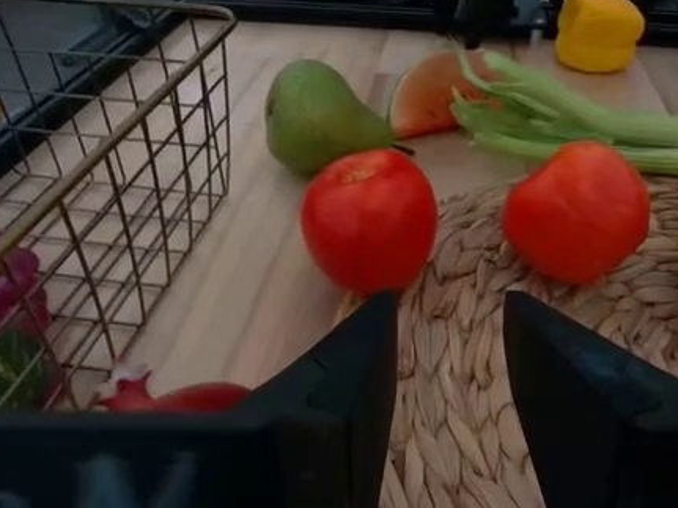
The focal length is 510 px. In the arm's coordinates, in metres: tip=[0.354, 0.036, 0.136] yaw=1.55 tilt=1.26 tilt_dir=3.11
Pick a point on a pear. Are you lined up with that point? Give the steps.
Pear: at (323, 128)
Spot straight below the gripper: below the image
Gap right in the image ≈ -0.070 m
Gap up in the image ≈ 0.240 m
Image right, in the arm's axes = (cos(yaw), sin(yaw)) = (cos(1.55), sin(1.55)) = (0.021, 1.000)
Image up, in the arm's axes = (-sin(yaw), cos(yaw)) = (-1.000, 0.021)
Move = gap right × image right + gap up × image up = -0.070 × (0.021, 1.000) + 0.240 × (-1.000, 0.021) = (-0.241, -0.065) m
Target = tip + move = (0.354, 0.036) + (-0.241, -0.065) = (0.113, -0.029) m
Distance to move = √((-0.241)² + (-0.065)²) = 0.250 m
Lined up (within 0.02 m)? 0.250 ≥ 0.02, so no
